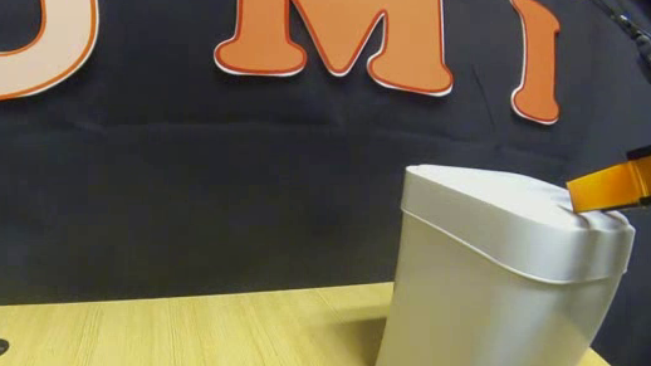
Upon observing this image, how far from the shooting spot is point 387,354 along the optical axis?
43.4cm

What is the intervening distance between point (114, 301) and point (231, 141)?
1.073ft

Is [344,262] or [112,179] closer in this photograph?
[112,179]

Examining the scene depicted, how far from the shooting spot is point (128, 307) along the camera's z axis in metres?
0.535

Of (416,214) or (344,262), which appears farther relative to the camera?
(344,262)

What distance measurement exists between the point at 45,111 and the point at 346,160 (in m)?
0.417

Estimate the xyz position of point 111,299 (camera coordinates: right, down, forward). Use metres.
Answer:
(-0.319, 0.197, 0.517)

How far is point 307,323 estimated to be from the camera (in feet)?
1.917

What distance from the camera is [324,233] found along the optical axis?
0.637 m

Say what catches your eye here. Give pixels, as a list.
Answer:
- white garbage bin [494, 326]

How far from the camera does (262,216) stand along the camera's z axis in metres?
0.580

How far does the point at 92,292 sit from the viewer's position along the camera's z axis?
50.0 centimetres

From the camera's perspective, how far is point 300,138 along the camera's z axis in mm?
566

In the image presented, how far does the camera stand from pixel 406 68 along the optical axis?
0.590 m

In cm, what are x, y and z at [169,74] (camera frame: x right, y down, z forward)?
(-17.6, -15.9, 46.3)

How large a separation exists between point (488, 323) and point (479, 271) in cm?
4.6

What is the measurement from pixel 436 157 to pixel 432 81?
0.144 m
